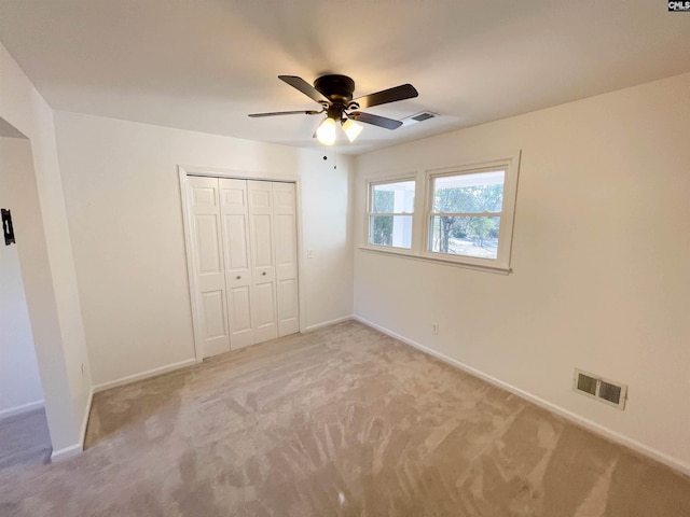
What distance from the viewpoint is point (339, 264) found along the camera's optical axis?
4.11 metres

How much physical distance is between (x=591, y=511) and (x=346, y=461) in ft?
4.50

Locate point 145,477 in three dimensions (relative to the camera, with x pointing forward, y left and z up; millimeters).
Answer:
(1736, 1226, -1345)

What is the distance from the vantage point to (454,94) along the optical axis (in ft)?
6.43

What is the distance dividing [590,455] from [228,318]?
3.38m

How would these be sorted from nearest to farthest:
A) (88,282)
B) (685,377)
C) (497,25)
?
(497,25) < (685,377) < (88,282)

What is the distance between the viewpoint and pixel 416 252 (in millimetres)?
3287

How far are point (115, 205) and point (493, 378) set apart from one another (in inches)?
150

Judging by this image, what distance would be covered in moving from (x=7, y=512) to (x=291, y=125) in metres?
3.09

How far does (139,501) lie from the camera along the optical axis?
62.7 inches

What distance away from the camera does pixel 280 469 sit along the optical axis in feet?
5.90

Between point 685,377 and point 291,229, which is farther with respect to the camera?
point 291,229

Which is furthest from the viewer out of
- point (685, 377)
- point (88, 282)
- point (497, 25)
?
point (88, 282)

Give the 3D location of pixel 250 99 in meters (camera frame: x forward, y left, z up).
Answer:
(2.04, 0.68, 1.14)

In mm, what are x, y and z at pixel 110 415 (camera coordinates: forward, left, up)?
(2293, 1898, -1270)

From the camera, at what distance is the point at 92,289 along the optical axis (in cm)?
250

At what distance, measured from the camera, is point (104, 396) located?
2.52 metres

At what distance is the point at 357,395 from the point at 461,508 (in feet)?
3.66

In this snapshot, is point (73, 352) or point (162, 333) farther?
point (162, 333)

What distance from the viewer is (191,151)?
2820 mm

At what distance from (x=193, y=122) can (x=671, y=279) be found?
3737 mm

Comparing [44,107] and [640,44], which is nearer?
[640,44]

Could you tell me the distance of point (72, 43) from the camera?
4.48 ft
